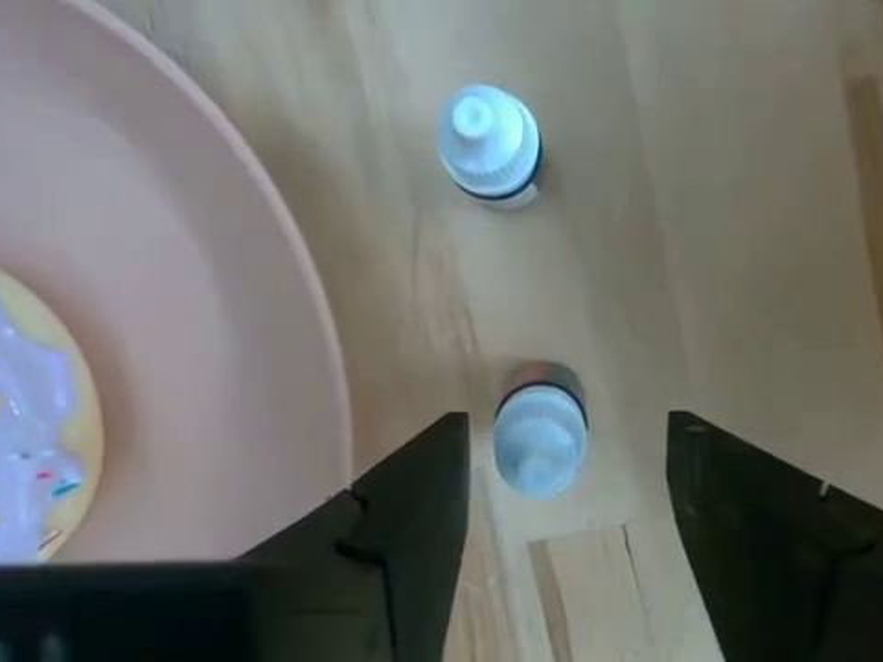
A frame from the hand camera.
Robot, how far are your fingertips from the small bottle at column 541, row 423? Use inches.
It's 0.3 inches.

